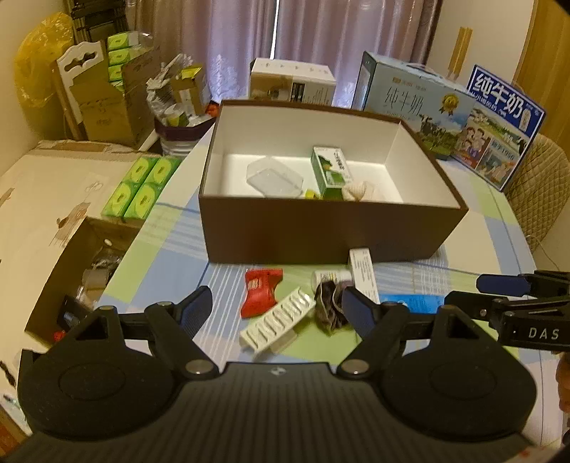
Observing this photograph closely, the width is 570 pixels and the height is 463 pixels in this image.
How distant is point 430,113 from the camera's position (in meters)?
0.505

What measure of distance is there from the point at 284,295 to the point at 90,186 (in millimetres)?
877

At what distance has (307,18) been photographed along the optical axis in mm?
1099

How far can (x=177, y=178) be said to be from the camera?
0.442 m

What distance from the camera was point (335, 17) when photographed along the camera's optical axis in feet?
3.524

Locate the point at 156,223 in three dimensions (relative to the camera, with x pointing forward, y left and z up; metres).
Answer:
(0.373, 0.184, 0.004)

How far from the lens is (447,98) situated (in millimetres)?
465

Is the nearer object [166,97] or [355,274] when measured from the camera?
[355,274]

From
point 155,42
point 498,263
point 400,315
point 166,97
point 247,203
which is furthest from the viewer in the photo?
point 155,42

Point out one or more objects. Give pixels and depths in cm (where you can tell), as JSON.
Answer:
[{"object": "green carton", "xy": [329, 171], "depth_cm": 44.5}, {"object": "checked tablecloth", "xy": [498, 228], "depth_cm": 45.4}, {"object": "clear tray", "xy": [274, 175]}, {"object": "white cloth", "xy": [358, 188], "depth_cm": 39.5}, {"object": "brown box", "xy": [331, 232], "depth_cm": 30.5}]

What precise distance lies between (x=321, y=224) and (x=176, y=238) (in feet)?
0.673

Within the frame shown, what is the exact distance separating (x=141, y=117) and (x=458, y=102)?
46.32 inches

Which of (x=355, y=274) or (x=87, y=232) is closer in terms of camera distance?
(x=355, y=274)

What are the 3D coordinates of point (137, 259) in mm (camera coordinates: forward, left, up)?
(328, 194, -45)

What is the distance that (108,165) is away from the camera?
878mm

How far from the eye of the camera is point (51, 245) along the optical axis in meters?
0.613

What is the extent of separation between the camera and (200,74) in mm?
939

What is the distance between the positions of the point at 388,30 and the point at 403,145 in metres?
1.115
